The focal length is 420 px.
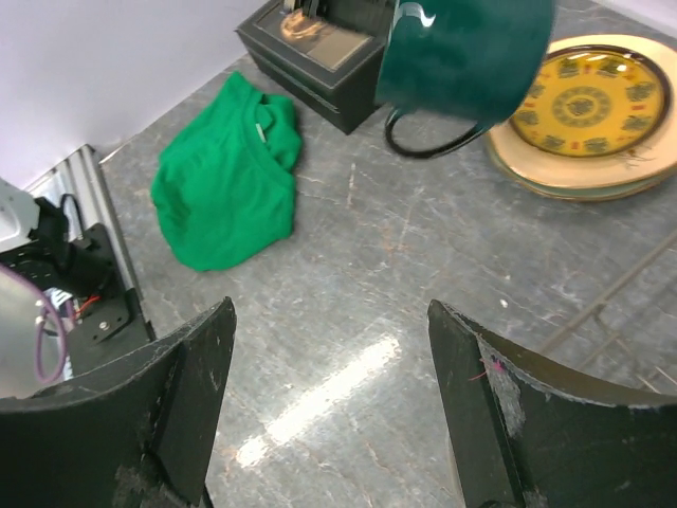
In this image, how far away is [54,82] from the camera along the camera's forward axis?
2.182ft

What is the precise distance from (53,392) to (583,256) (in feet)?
1.42

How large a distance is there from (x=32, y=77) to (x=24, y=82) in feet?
0.04

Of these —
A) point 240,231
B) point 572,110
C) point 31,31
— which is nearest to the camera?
point 572,110

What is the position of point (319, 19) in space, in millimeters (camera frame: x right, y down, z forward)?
(-11, -159, 278)

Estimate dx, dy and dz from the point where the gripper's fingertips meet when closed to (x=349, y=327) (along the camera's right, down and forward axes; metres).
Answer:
(0.016, 0.057, 0.293)

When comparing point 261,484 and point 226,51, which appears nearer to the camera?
point 261,484

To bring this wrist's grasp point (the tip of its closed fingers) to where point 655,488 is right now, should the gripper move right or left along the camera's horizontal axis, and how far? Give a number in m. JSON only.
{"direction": "right", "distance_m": 0.040}

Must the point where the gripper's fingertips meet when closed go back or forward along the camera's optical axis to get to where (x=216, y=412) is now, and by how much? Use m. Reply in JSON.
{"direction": "back", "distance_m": 0.023}

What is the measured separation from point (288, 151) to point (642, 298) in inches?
16.50

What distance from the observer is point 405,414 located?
38.7 centimetres

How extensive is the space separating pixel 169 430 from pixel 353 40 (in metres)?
0.54

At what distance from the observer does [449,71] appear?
0.23 meters

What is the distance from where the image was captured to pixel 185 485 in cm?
10.0

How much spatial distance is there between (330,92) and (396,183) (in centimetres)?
13.5

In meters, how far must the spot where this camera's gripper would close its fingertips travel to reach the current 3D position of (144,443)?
0.08

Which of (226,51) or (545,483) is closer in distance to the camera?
(545,483)

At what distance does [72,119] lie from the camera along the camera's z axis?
0.72 metres

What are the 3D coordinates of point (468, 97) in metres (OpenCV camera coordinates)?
(0.076, -0.090, 0.237)

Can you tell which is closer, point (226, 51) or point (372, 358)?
point (372, 358)

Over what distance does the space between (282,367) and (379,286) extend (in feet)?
0.45

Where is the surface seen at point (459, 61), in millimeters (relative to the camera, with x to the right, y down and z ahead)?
(67, -104, 223)

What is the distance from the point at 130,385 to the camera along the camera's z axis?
0.254 ft

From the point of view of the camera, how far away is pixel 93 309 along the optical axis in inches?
21.83

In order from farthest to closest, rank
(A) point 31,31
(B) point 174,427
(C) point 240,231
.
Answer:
(A) point 31,31
(C) point 240,231
(B) point 174,427

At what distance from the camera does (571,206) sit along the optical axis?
421 millimetres

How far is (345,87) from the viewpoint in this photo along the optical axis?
503 millimetres
